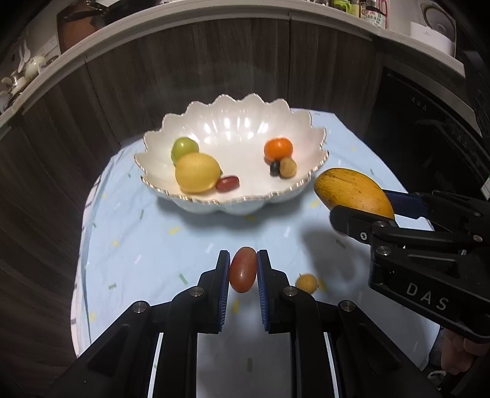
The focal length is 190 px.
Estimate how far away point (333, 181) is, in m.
0.132
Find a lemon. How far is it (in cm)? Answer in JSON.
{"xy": [197, 173], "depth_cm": 23.1}
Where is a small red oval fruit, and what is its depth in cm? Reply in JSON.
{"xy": [243, 274], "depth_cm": 10.7}
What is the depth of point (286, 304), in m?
0.070
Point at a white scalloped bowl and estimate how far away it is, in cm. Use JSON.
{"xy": [245, 202], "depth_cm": 17.7}
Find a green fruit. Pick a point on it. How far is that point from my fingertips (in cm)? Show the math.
Where the fingertips would meet: at (242, 257), depth: about 13.1 cm
Green fruit: at (184, 147), depth: about 26.9 cm
Forward = object depth - fingertip depth = 26.9 - 13.1 = 13.8 cm
Right of the fingertips: about -8.9 cm
Down from the fingertips: about -12.8 cm
Straight-line distance = sqrt(forward^2 + right^2 + down^2) = sqrt(13.8^2 + (-8.9)^2 + (-12.8)^2) = 20.8 cm
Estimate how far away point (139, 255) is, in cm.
21.1
